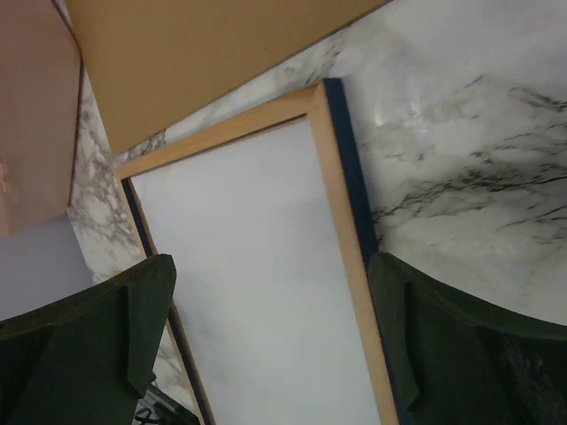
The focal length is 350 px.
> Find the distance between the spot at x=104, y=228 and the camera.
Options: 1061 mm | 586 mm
586 mm
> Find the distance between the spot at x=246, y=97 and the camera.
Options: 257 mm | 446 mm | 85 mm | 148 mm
257 mm
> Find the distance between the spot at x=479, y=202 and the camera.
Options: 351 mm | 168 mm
168 mm
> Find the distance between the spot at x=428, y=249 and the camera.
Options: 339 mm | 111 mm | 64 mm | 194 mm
194 mm
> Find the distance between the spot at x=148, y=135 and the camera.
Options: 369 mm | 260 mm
369 mm
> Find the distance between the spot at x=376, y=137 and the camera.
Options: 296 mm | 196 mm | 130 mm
196 mm
